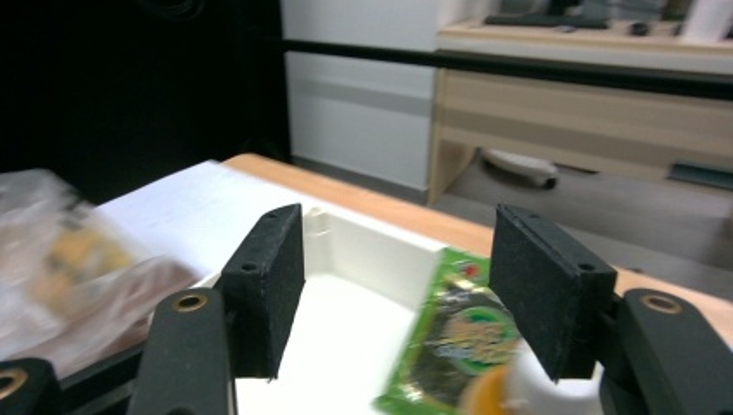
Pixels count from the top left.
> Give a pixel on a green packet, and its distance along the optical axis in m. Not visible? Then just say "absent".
(450, 338), 0.29 m
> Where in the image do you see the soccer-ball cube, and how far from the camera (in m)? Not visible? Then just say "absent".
absent
